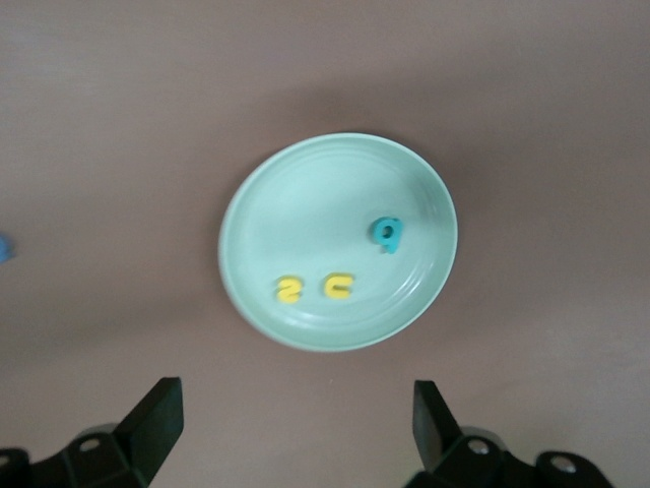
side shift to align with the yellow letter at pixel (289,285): 2 cm to the left.
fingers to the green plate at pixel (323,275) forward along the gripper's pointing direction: 20 cm.
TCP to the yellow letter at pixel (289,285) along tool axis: 19 cm.
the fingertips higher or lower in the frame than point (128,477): Higher.
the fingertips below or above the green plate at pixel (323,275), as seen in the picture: Below.
